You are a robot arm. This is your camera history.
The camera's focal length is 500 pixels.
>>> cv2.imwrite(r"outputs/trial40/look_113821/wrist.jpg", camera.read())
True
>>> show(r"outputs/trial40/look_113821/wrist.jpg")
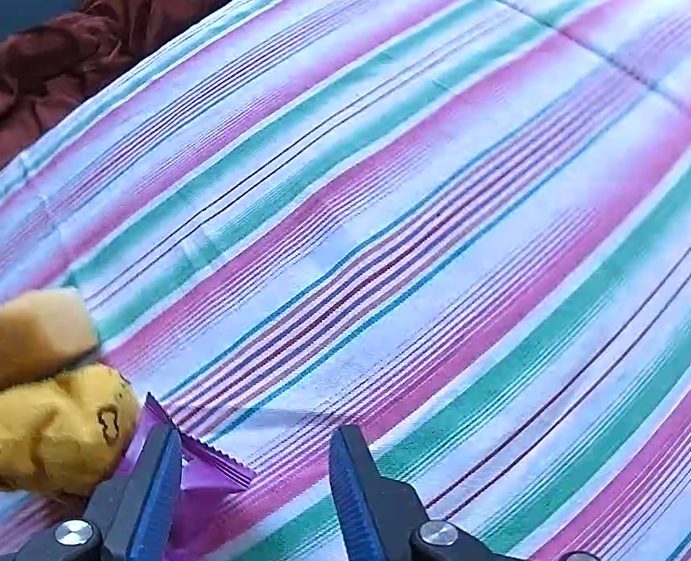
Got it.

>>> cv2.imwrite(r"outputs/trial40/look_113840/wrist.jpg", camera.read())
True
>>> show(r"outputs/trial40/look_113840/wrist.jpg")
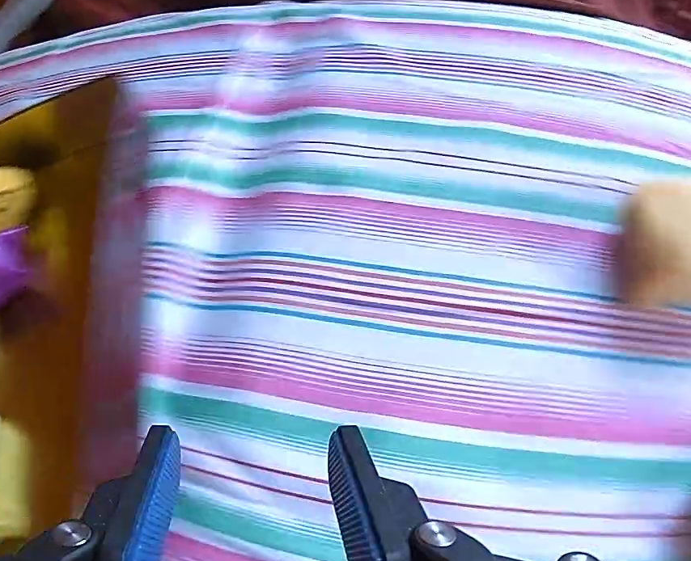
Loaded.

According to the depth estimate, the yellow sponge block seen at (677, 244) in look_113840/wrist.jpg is 7.8 inches from the camera.
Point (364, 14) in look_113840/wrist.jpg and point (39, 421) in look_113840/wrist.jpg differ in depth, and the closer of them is point (39, 421) in look_113840/wrist.jpg.
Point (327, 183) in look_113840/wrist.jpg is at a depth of 10.6 inches.
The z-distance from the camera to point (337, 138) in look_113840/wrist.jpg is 11.3 inches.
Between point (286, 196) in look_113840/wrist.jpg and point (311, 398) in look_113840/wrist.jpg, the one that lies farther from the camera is point (286, 196) in look_113840/wrist.jpg.
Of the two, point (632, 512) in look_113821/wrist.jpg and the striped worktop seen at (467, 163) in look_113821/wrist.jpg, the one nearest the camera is point (632, 512) in look_113821/wrist.jpg.
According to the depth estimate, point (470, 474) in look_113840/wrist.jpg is 7.4 inches from the camera.
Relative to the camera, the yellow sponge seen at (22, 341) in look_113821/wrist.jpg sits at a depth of 6.4 inches.
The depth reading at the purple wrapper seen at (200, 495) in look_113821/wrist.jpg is 6.0 inches.
